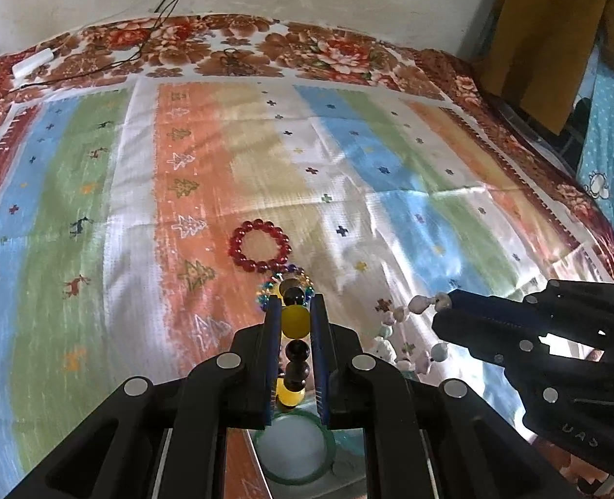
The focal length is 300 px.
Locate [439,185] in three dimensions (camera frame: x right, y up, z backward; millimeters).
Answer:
(253, 119, -521)

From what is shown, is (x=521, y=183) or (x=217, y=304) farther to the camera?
(x=521, y=183)

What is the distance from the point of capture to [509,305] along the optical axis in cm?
12.2

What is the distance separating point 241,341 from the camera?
0.093 metres

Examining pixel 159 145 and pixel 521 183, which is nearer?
pixel 159 145

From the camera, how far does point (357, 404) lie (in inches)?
2.70

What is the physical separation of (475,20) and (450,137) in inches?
32.98

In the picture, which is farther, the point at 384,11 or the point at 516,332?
the point at 384,11

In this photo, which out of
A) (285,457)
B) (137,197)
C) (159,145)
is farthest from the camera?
(159,145)

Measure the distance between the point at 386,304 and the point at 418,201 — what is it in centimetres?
21.5

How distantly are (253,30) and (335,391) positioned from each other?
38.01 inches

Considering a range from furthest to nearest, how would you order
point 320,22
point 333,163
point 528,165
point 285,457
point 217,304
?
1. point 320,22
2. point 528,165
3. point 333,163
4. point 217,304
5. point 285,457

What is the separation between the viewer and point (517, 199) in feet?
1.972

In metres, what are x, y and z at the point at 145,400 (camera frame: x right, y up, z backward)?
(-0.039, -0.038, -0.060)

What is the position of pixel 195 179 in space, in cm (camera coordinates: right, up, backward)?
(-15.4, 9.7, -38.6)

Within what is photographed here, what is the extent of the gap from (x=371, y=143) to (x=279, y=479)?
0.552 metres

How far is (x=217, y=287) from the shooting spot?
30.2 cm

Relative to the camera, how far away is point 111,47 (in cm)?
56.4

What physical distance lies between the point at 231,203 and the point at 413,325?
0.268m

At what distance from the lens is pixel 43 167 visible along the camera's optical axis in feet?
1.044

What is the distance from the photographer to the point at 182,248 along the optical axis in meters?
0.317

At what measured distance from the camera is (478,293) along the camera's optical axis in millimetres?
382

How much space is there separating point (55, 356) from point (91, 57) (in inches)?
30.85
